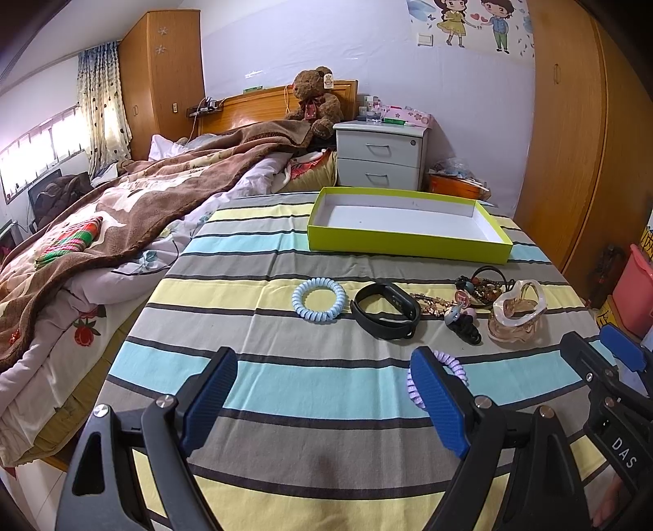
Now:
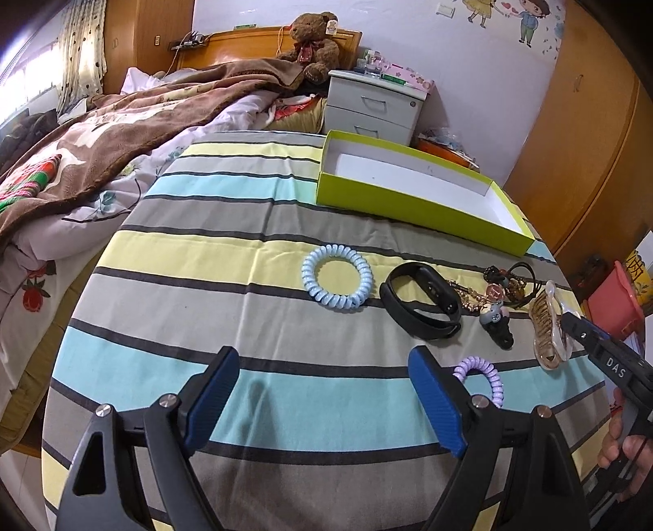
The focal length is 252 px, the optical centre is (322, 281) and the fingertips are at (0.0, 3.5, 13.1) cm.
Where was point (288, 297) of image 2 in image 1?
[281, 316]
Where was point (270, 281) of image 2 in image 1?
[270, 306]
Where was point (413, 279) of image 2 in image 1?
[383, 296]
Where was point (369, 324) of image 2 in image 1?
[341, 331]
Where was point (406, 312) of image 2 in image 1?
[368, 319]
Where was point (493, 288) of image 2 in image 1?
[459, 294]
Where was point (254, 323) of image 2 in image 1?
[257, 333]
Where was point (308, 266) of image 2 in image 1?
[297, 294]
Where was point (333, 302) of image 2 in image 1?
[312, 316]
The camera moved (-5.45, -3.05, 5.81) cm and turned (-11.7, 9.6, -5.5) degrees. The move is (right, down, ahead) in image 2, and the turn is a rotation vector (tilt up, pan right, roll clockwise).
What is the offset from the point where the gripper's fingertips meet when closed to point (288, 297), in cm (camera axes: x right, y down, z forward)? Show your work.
Match in image 1: (281, 316)
Lens distortion: small
Corrected for the turn = (281, 316) rotated by (11.7, -9.6, 5.5) degrees = (235, 258)
Shift in x = 235 - 288 = -53 px
Pixels from centre = 235 - 322 = -87 px
Depth = (focal length * move right - pixels from centre * move ahead) / shift = (252 * (-5.45) - (-87) * 5.81) / (-53) = (-1373.4 - (-505.47)) / (-53) = -867.93 / (-53) = 16.4 cm
Right of the camera = (x - centre x) * depth / focal length = (288 - 322) * 16.4 / 252 = -2.2 cm
Down from the camera = (y - centre y) * depth / focal length = (297 - 281) * 16.4 / 252 = 1.0 cm
From the fingertips = (right, down, depth) - fingertips = (-2.2, 1.0, 16.4) - (0.0, 3.5, 13.1) = (-2.2, -2.5, 3.3) cm
Between the fingers? no
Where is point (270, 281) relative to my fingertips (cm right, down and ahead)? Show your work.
Match in image 1: (270, 306)
Lens distortion: small
Corrected for the turn = (270, 306) rotated by (11.7, -9.6, 5.5) degrees = (224, 247)
Shift in x = 224 - 270 = -46 px
Pixels from centre = 224 - 322 = -98 px
Depth = (focal length * move right - pixels from centre * move ahead) / shift = (252 * (-5.45) - (-98) * 5.81) / (-46) = (-1373.4 - (-569.38)) / (-46) = -804.02 / (-46) = 17.5 cm
Right of the camera = (x - centre x) * depth / focal length = (270 - 322) * 17.5 / 252 = -3.6 cm
Down from the camera = (y - centre y) * depth / focal length = (281 - 281) * 17.5 / 252 = 0.0 cm
From the fingertips = (right, down, depth) - fingertips = (-3.6, 0.0, 17.5) - (0.0, 3.5, 13.1) = (-3.6, -3.5, 4.4) cm
Between the fingers? no
